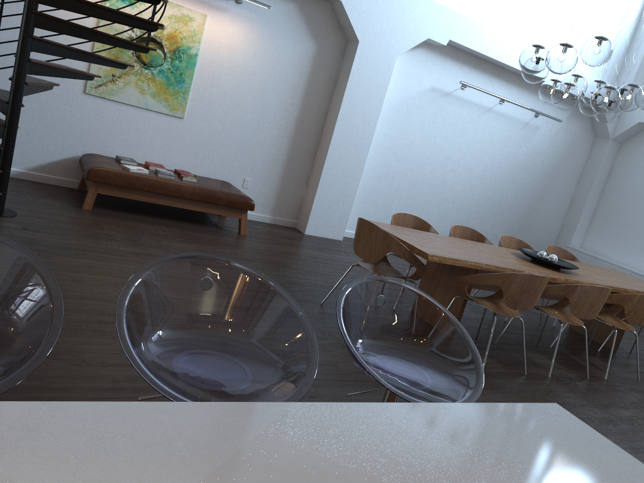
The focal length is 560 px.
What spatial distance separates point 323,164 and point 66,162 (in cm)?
306

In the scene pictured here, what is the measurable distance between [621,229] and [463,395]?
907 cm

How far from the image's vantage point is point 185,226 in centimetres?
604

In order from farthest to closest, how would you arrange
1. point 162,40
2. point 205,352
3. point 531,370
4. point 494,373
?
1. point 162,40
2. point 531,370
3. point 494,373
4. point 205,352

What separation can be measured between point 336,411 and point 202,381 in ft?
1.13

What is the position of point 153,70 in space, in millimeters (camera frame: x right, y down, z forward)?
(-1893, -1922, 6277)

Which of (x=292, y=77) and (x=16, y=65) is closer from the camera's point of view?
(x=16, y=65)

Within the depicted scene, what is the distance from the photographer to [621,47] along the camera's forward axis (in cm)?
937

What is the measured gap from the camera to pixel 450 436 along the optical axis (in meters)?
1.29

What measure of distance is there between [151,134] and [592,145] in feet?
24.7

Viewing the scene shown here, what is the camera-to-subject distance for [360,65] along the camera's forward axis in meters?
7.05

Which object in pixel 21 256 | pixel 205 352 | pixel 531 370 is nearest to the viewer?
pixel 21 256

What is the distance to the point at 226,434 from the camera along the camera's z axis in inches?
41.0

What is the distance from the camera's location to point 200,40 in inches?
252

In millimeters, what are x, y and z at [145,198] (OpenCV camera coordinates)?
(-1842, -450, 5824)

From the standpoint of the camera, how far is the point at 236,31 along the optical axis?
21.5ft

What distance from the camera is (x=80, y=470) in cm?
85

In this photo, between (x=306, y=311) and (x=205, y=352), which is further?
(x=306, y=311)

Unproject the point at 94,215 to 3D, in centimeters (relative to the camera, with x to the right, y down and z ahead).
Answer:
(-223, -25, 545)

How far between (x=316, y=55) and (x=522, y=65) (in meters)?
3.11

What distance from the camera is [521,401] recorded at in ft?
12.9

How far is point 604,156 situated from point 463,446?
9671 millimetres

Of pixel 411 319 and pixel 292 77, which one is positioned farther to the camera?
pixel 292 77
